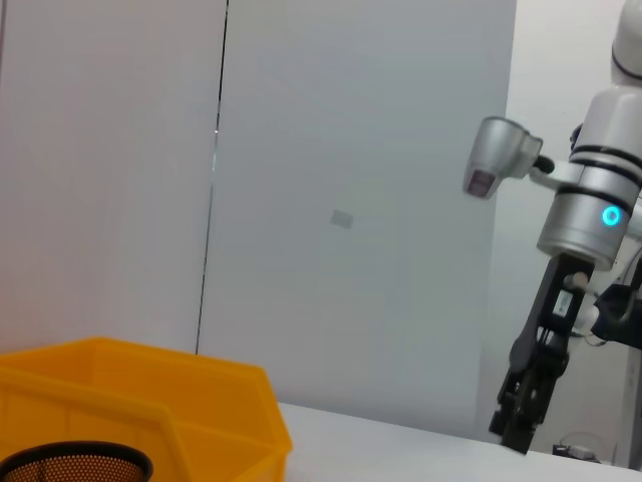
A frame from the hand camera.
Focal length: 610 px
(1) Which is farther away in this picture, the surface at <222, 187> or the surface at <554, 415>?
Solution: surface at <554, 415>
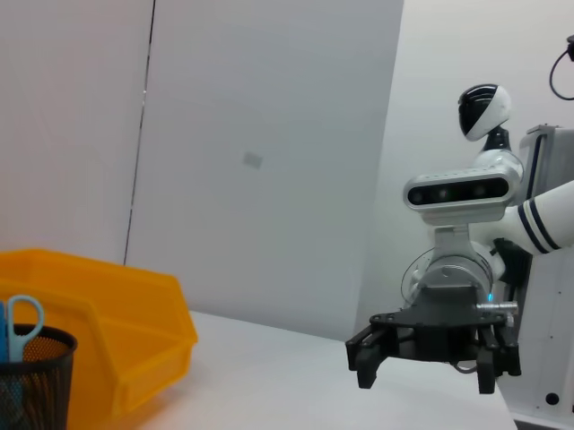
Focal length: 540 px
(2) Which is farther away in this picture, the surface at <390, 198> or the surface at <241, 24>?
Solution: surface at <390, 198>
